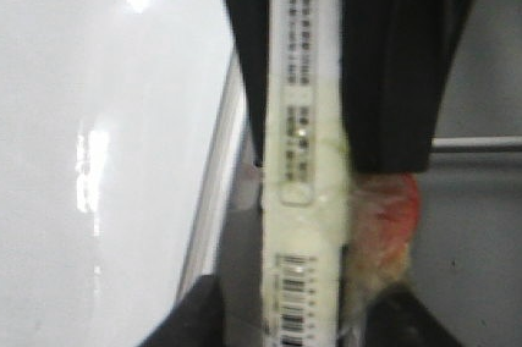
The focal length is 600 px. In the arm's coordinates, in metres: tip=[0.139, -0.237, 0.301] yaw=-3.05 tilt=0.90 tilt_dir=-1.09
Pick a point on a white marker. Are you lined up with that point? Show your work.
White marker: pixel (306, 152)
Spot straight below the gripper: (298, 317)
Error right in the image ≈ 0.011 m
Error up in the image ≈ 0.023 m
Image right, in the arm's axes = (cos(yaw), sin(yaw)) = (cos(-3.05), sin(-3.05)) = (-0.996, -0.091)
Image up, in the arm's axes = (-sin(yaw), cos(yaw)) = (0.091, -0.996)
Move = error right · image right + error up · image up = 0.011 · (-0.996, -0.091) + 0.023 · (0.091, -0.996) = (-0.009, -0.024) m
Target = tip + move = (0.139, -0.237) + (-0.009, -0.024) = (0.130, -0.261) m
Length of the move = √((-0.009)² + (-0.024)²) = 0.026 m
Lined up (within 0.02 m)? 0.026 ≥ 0.02, so no
